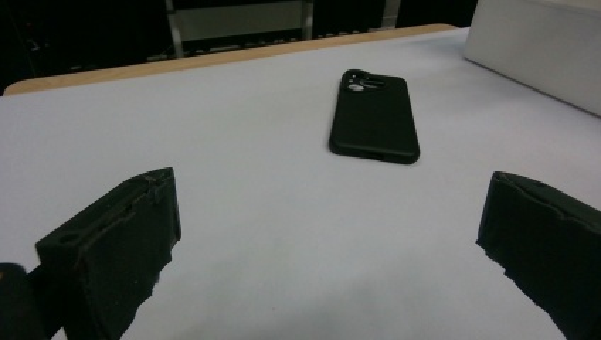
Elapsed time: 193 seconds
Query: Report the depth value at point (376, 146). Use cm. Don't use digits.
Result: twenty-six centimetres
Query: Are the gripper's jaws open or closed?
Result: Wide open
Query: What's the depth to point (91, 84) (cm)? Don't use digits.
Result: thirty-five centimetres
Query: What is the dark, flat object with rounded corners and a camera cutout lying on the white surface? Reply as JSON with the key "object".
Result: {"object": "phone case"}
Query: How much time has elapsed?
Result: The elapsed time is 193 seconds.
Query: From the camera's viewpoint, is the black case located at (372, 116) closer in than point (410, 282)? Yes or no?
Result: no
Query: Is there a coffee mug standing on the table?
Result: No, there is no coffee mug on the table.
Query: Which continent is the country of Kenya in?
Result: Kenya is in Africa.
